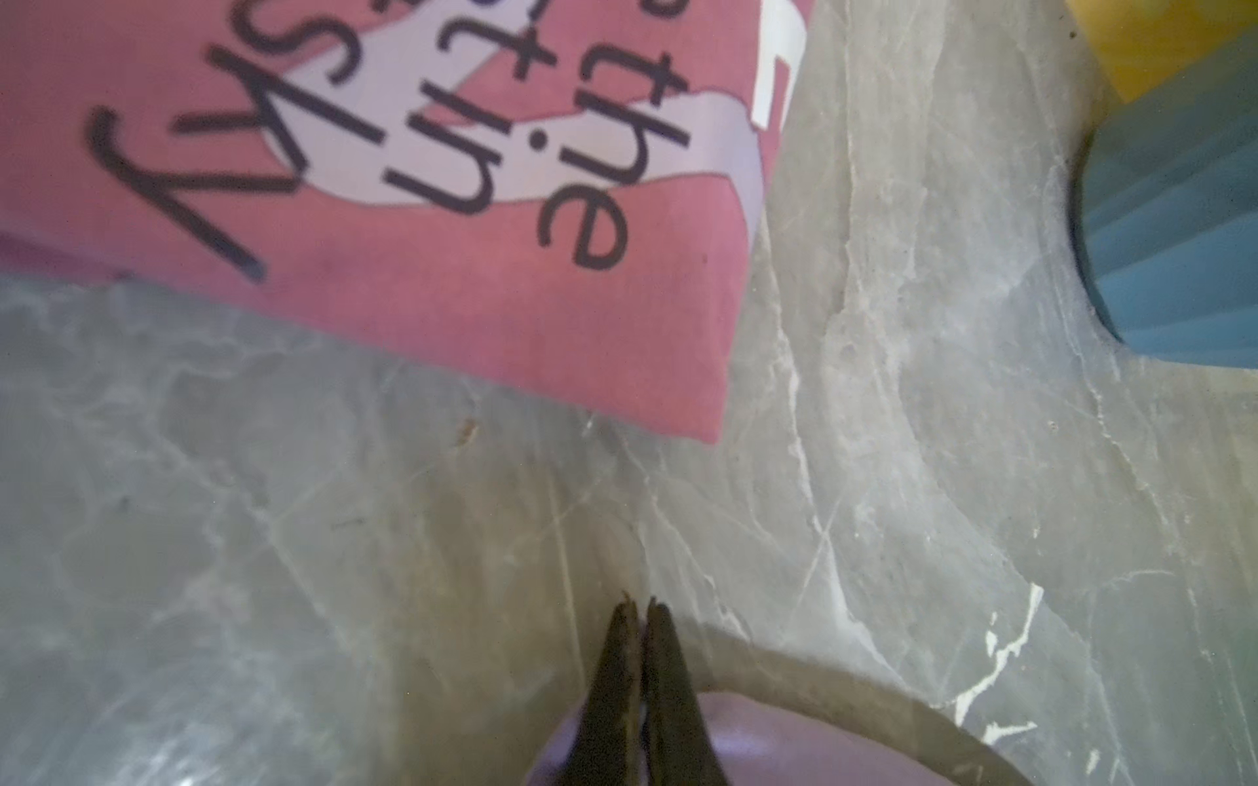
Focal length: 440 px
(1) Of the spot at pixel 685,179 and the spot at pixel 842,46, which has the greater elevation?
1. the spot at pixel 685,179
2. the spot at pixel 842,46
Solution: 1.
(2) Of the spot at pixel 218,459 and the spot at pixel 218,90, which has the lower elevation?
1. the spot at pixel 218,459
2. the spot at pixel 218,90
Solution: 1.
